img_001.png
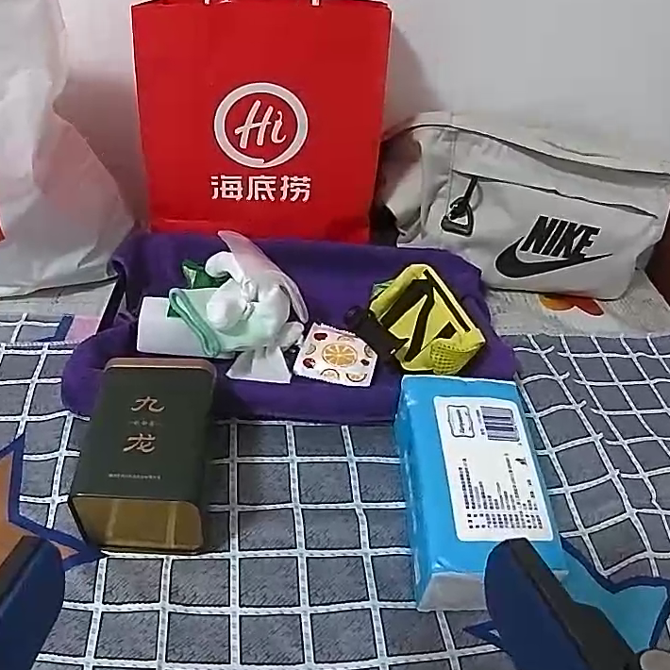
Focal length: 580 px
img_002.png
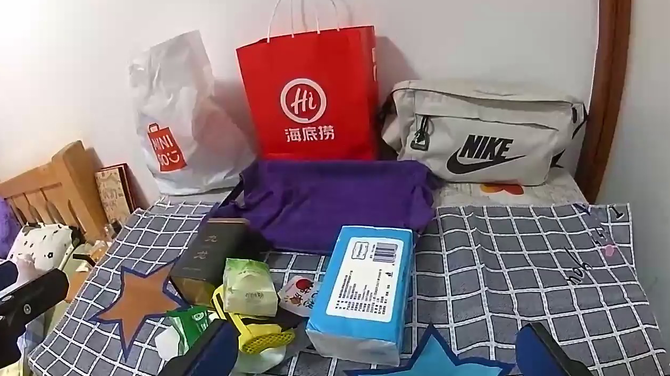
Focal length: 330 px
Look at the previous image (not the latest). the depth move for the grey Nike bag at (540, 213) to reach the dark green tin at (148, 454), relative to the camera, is closer
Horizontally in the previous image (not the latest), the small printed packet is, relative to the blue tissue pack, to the left.
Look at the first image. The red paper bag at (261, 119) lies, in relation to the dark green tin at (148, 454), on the right side of it in the image.
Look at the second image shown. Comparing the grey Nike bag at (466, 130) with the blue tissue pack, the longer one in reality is the grey Nike bag.
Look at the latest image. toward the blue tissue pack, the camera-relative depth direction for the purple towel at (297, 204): closer
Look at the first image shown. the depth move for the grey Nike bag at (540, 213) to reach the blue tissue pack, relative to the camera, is closer
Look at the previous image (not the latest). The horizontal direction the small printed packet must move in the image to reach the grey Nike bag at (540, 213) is right.
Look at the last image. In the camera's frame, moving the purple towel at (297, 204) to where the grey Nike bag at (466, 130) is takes 288 millimeters right, 126 millimeters up and 26 millimeters back.
